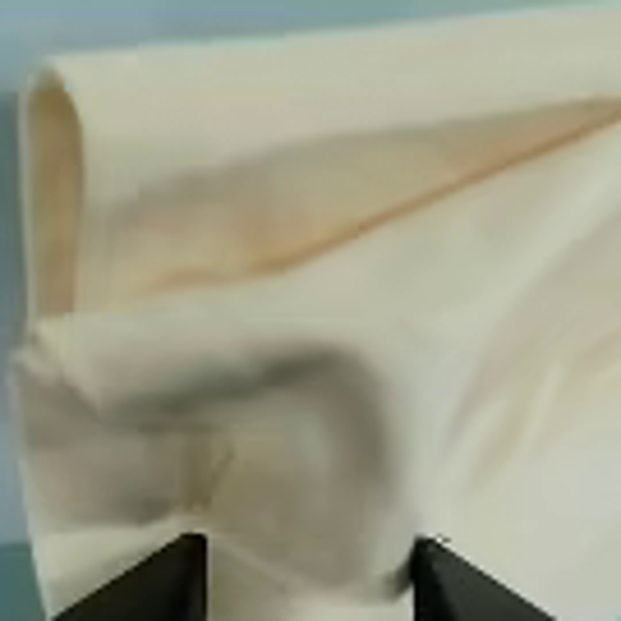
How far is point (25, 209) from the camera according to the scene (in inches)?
6.10

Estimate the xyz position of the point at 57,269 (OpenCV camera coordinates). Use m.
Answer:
(-0.037, -0.006, 0.162)

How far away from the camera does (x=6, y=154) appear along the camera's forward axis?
151 mm

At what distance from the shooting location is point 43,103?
151 millimetres

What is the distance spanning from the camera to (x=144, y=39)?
15.5 centimetres

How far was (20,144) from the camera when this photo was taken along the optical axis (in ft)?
0.49

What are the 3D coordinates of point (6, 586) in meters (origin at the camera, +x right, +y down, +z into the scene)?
(-0.051, 0.046, 0.182)

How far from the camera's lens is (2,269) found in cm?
15.7

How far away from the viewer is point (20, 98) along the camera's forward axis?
14.8 centimetres

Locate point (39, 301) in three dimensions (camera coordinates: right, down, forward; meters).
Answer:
(-0.040, -0.001, 0.163)

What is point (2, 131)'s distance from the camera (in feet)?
0.49

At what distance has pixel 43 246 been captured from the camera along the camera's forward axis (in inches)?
6.26
